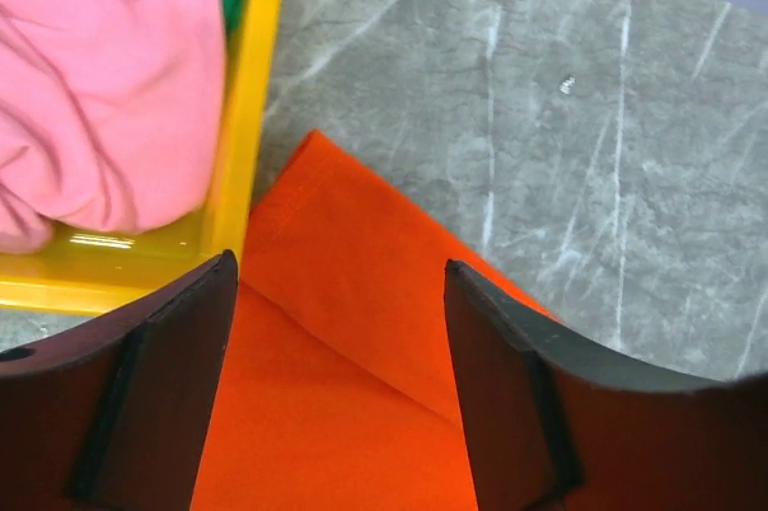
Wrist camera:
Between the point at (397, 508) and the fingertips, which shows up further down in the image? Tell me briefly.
The point at (397, 508) is further down in the image.

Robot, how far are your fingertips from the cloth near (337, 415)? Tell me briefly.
The cloth near (337, 415) is located 6.2 inches from the end effector's fingertips.

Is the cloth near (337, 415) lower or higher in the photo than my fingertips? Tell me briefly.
In the photo, the cloth near (337, 415) appears lower than the fingertips.

